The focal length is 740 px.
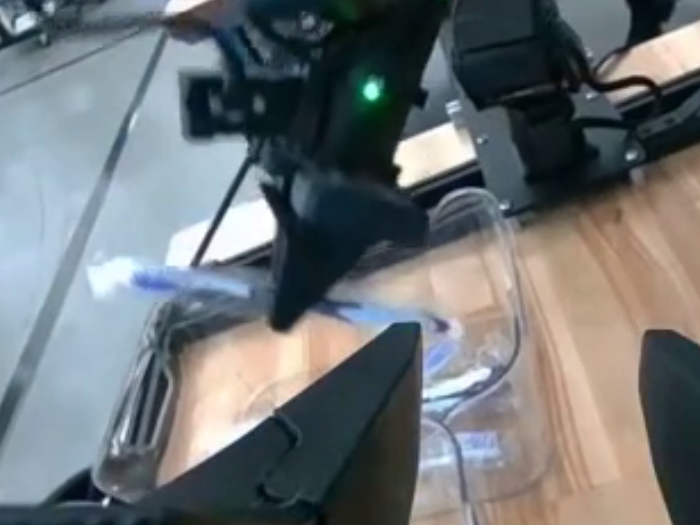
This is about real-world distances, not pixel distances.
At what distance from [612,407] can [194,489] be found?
16.15 inches

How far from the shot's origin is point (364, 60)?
0.35 meters

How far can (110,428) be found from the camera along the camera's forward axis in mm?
578

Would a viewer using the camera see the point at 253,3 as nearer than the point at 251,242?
Yes

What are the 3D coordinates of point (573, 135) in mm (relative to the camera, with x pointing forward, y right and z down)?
(566, 179, -102)

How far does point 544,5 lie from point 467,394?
0.27 meters

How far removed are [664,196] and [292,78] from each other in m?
0.33

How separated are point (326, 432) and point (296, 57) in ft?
0.96

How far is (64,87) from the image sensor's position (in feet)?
15.30

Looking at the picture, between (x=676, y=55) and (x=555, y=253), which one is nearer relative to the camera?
(x=555, y=253)

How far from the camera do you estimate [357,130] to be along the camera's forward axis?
0.36 metres

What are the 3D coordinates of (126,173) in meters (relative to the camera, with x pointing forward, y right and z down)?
(3.435, -0.964, -0.394)

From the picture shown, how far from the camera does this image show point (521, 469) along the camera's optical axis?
43.0 cm

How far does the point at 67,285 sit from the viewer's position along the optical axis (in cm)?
290.0

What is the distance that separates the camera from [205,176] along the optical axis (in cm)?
308.2

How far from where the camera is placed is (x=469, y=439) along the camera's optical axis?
1.468ft

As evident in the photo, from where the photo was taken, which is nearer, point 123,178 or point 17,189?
point 123,178

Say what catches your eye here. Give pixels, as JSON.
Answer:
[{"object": "toothbrush", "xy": [171, 285]}]
